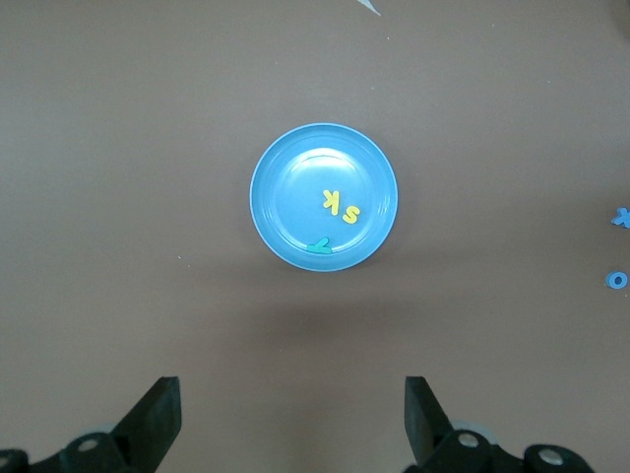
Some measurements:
**Measured side to side, is the blue plate at 322,191 larger than 19 in? Return JSON.**
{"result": false}

**please estimate depth for the blue plate at 322,191
[inches] Return JSON.**
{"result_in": 20.6}

